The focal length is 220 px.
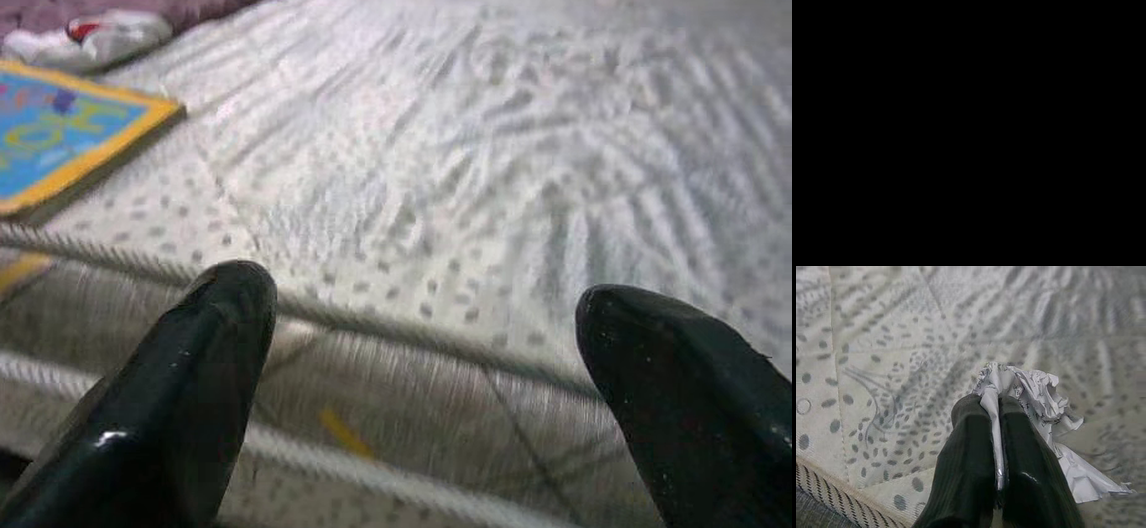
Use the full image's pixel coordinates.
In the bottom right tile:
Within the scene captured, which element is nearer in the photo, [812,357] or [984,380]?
[984,380]

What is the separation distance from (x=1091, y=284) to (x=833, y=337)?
15.74 inches

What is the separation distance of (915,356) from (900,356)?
1.2cm

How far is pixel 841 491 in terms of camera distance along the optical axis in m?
0.118

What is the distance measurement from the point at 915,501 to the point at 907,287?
221 millimetres

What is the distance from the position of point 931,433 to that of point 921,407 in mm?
22

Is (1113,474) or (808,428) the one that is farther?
(1113,474)

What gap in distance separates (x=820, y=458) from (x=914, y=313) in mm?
152

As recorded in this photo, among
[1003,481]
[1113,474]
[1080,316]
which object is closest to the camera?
[1003,481]

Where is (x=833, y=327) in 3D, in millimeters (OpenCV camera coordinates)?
(-114, -57, 185)

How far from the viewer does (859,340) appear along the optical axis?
7.18 inches

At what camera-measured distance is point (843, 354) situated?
17.0 cm

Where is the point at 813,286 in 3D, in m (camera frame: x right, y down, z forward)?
(-0.150, -0.105, 0.212)

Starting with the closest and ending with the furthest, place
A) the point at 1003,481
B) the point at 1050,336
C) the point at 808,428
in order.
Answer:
1. the point at 1003,481
2. the point at 808,428
3. the point at 1050,336

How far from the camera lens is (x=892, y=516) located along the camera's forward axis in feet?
0.382

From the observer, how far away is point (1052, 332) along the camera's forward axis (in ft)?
0.842

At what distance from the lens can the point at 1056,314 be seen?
0.933ft

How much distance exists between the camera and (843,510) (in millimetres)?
114

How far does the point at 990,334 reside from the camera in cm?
22.7

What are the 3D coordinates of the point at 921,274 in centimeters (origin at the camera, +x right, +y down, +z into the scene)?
(-6.1, -14.7, 26.8)

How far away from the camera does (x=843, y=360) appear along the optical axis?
0.547ft

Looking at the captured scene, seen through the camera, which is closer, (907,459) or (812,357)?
(907,459)
